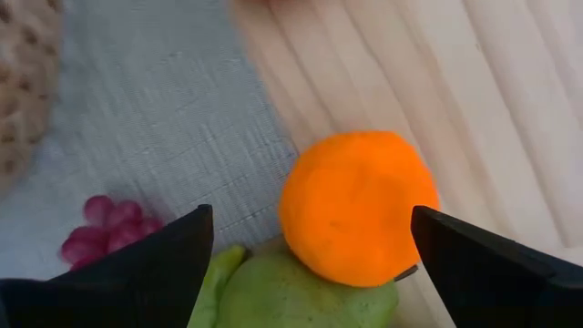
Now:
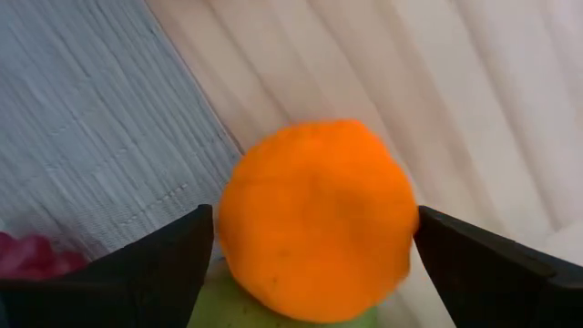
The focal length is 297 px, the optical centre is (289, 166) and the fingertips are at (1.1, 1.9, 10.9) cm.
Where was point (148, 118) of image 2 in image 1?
[227, 120]
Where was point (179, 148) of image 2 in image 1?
[247, 145]
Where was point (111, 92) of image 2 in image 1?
[201, 97]
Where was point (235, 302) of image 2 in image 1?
[284, 266]
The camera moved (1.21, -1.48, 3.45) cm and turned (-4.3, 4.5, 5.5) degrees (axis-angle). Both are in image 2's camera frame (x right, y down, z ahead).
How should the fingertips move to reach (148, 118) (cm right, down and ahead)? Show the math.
In image 1: (227, 120)
Lens distortion: small
With the camera's turn undone = (227, 120) rotated by (4.3, -4.5, -5.5) degrees = (196, 103)
Shift in x = 196 − 148 = 48 px
Pixels from centre = 196 − 289 = -93 px
Depth = (focal length × move right − pixels from centre × move ahead) / shift = (297 × 1.21 − (-93) × 3.45) / 48 = (359.37 − (-320.85)) / 48 = 680.22 / 48 = 14.2 cm
Right of the camera = (x − centre x) × depth / focal length = (148 − 289) × 14.2 / 297 = -6.7 cm
Down from the camera = (y − centre y) × depth / focal length = (118 − 166) × 14.2 / 297 = -2.3 cm
Offset = (right, down, depth) − fingertips = (-6.7, -2.3, 14.2) − (1.1, 1.9, 10.9) = (-7.8, -4.2, 3.3) cm
Between the fingers? no
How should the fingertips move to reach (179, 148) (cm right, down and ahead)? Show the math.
In image 1: (247, 145)
Lens distortion: small
With the camera's turn undone = (247, 145) rotated by (4.3, -4.5, -5.5) degrees = (220, 127)
Shift in x = 220 − 179 = 41 px
Pixels from centre = 220 − 289 = -69 px
Depth = (focal length × move right − pixels from centre × move ahead) / shift = (297 × 1.21 − (-69) × 3.45) / 41 = (359.37 − (-238.05)) / 41 = 597.42 / 41 = 14.6 cm
Right of the camera = (x − centre x) × depth / focal length = (179 − 289) × 14.6 / 297 = -5.4 cm
Down from the camera = (y − centre y) × depth / focal length = (148 − 166) × 14.6 / 297 = -0.9 cm
Offset = (right, down, depth) − fingertips = (-5.4, -0.9, 14.6) − (1.1, 1.9, 10.9) = (-6.5, -2.8, 3.7) cm
Between the fingers? no
